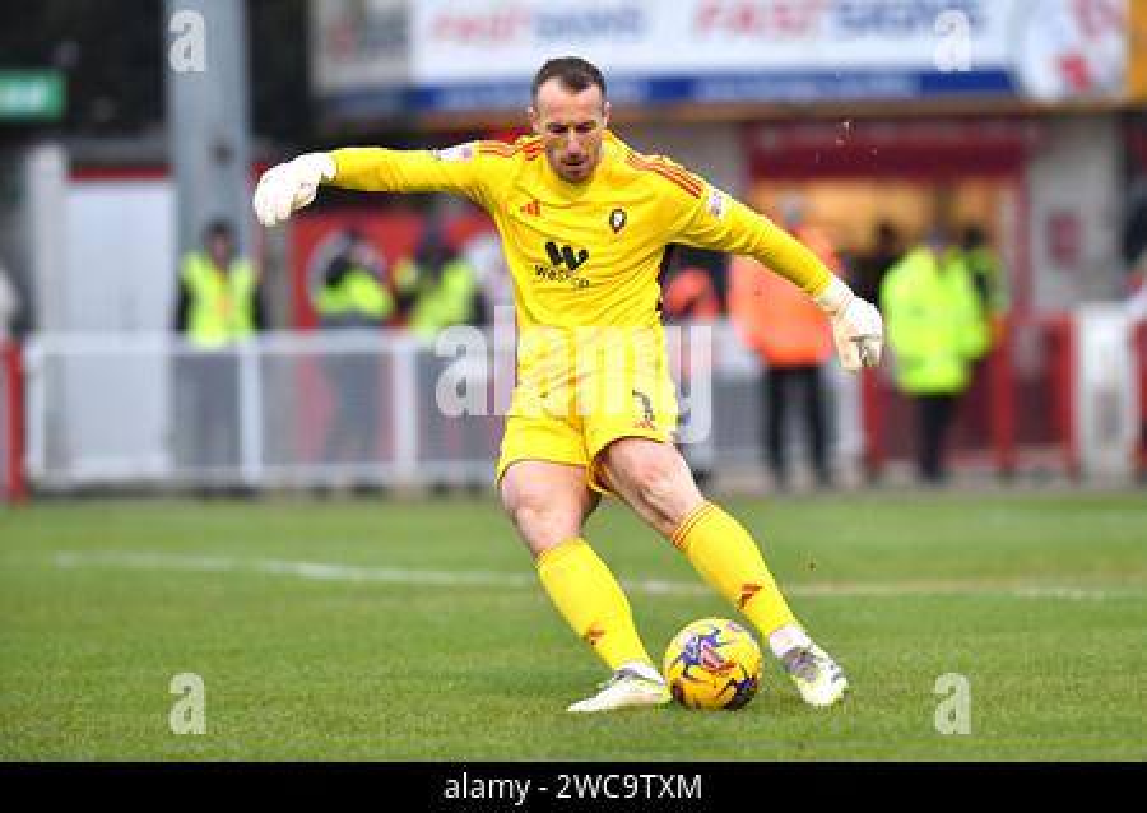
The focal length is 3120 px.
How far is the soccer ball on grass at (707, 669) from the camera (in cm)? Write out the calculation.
Endpoints: (662, 664), (763, 663)
Actual size: about 29.4 cm
Size in the image = sqrt((763 - 662)^2 + (664 - 663)^2) = 101 px
Distance from the camera = focal length * actual size / size in the image = 3120 * 29.4 / 101 = 908.2 cm
